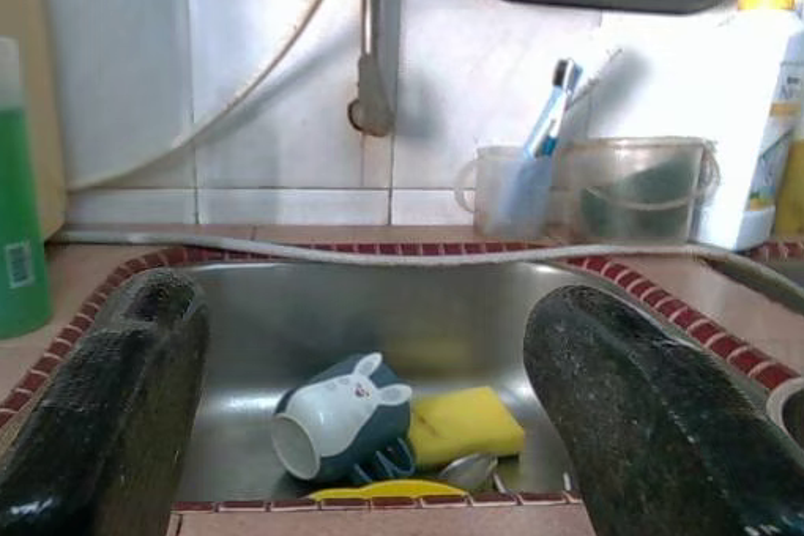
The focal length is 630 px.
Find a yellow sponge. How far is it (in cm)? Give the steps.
Pixel: (459, 423)
Opposite edges: (408, 434), (512, 418)
Span in the image = sqrt((512 - 408)^2 + (434 - 418)^2) = 105 px
Actual span ≈ 9.2 cm
Depth = focal length * actual span / span in the image = 630 * 9.2 / 105 = 55.2 cm
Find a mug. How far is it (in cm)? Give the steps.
Pixel: (341, 426)
Opposite edges: (271, 423), (409, 417)
Span in the image = sqrt((409 - 271)^2 + (423 - 417)^2) = 138 px
Actual span ≈ 11.3 cm
Depth = focal length * actual span / span in the image = 630 * 11.3 / 138 = 51.6 cm
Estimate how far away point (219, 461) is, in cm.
52.2
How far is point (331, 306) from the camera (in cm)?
56.5
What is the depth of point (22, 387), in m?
0.324
